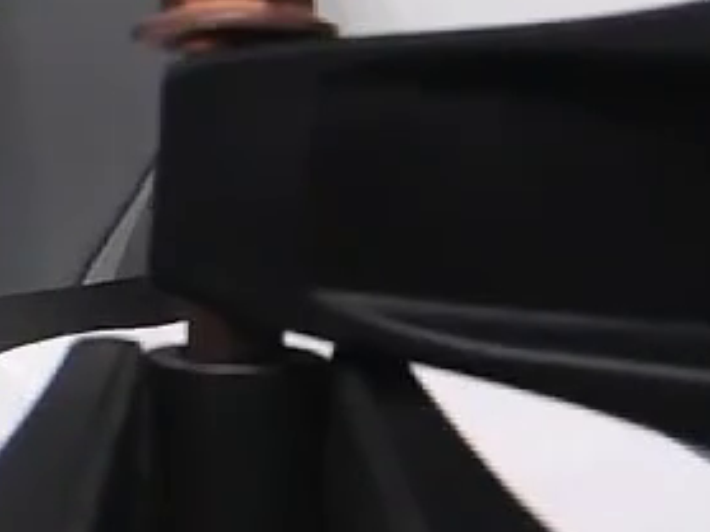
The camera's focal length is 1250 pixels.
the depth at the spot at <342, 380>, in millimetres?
108 mm
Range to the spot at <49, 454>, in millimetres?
93 mm
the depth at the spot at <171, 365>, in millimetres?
111 mm
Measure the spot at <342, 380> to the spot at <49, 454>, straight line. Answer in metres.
0.027 m
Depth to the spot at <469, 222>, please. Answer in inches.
4.2 in
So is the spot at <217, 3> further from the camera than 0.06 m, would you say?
Yep
